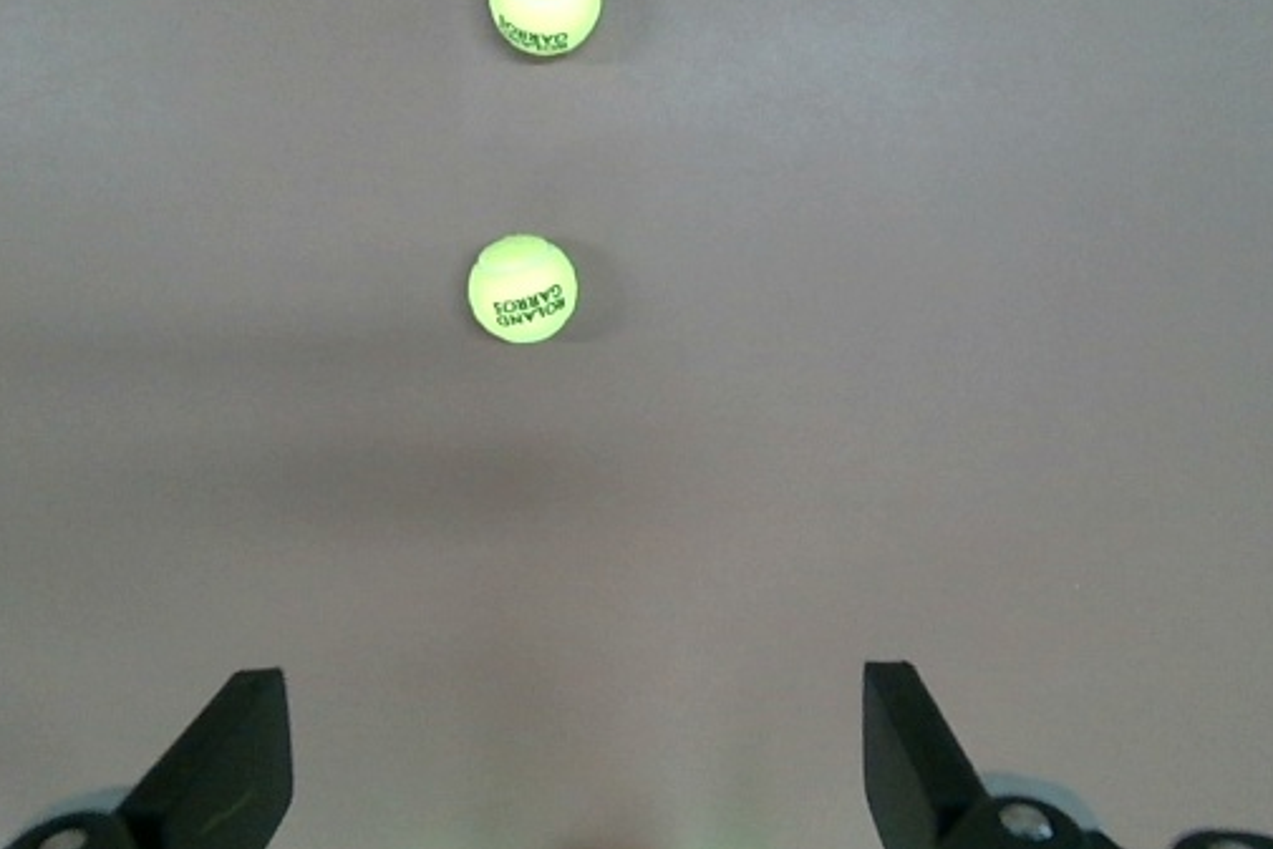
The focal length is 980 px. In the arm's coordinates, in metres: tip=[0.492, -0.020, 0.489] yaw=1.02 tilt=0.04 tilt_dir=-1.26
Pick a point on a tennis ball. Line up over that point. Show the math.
Tennis ball: at (520, 283)
Spot straight below the gripper: (637, 307)
Offset right in the image ≈ -0.069 m
Offset up in the image ≈ 0.024 m
Image right, in the arm's axes = (cos(yaw), sin(yaw)) = (cos(1.02), sin(1.02)) = (0.523, 0.852)
Image up, in the arm's axes = (-sin(yaw), cos(yaw)) = (-0.852, 0.523)
Move = offset right · image right + offset up · image up = -0.069 · (0.523, 0.852) + 0.024 · (-0.852, 0.523) = (-0.057, -0.046) m
Target = tip + move = (0.492, -0.020) + (-0.057, -0.046) = (0.435, -0.066) m
Distance to move = √((-0.057)² + (-0.046)²) = 0.073 m
Lined up already (within 0.02 m)? 0.073 ≥ 0.02, so no
